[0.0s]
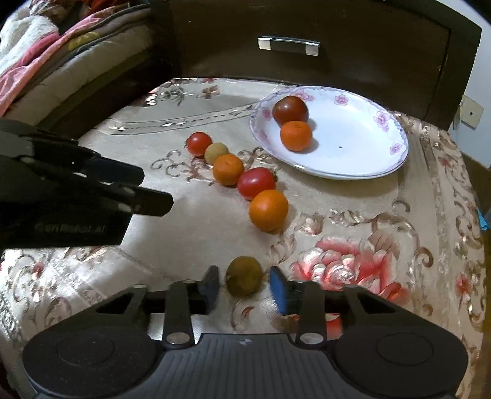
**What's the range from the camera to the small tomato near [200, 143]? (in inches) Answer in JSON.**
{"result_in": 9.2}

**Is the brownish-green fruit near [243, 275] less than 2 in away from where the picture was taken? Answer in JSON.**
{"result": false}

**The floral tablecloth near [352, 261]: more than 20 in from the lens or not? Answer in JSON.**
{"result": false}

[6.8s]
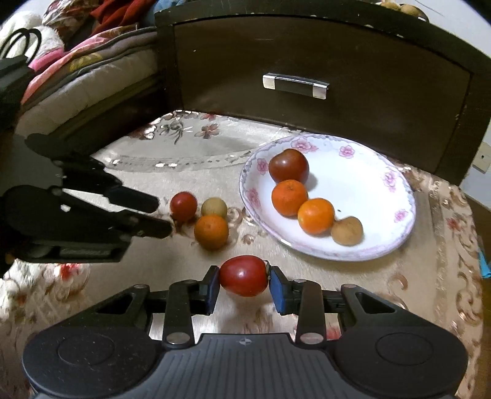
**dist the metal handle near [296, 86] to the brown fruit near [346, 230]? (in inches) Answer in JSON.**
{"result_in": 7.7}

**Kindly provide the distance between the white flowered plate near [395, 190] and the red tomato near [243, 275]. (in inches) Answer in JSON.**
{"result_in": 7.5}

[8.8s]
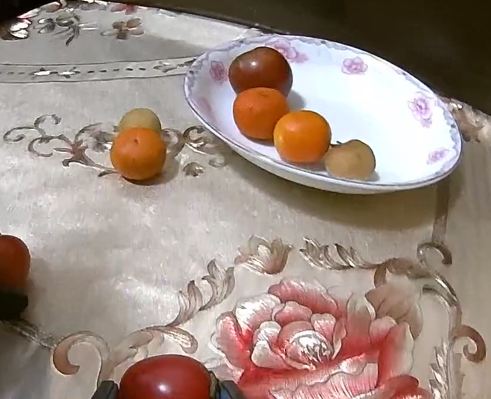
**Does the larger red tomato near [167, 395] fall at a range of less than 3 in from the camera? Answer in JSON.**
{"result": false}

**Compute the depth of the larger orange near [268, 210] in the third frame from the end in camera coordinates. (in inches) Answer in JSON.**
{"result_in": 6.8}

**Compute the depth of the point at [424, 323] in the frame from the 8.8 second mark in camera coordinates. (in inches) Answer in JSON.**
{"result_in": 7.6}

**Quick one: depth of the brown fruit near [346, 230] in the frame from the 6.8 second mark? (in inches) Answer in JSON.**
{"result_in": 6.9}

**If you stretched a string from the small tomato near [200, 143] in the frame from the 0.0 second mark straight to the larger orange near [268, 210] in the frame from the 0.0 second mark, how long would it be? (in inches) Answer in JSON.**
{"result_in": 4.7}

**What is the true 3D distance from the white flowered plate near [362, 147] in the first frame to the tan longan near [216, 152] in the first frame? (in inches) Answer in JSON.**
{"result_in": 6.4}

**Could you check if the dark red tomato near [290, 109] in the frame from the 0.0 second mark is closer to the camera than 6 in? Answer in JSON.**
{"result": false}

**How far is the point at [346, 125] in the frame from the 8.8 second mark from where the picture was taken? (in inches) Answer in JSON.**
{"result_in": 11.5}

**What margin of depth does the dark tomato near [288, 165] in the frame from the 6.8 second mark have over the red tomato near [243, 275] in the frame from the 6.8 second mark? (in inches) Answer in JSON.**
{"result_in": 3.6}

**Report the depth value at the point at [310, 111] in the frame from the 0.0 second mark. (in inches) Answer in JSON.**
{"result_in": 10.6}

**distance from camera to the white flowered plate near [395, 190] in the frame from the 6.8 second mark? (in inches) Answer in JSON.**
{"result_in": 8.1}

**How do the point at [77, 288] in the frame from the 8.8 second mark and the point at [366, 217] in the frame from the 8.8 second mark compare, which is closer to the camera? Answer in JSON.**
{"result": "point at [77, 288] in the frame from the 8.8 second mark"}

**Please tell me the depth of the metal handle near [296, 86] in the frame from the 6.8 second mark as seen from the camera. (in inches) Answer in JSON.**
{"result_in": 10.0}

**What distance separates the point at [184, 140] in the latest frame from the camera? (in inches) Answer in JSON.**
{"result_in": 10.8}

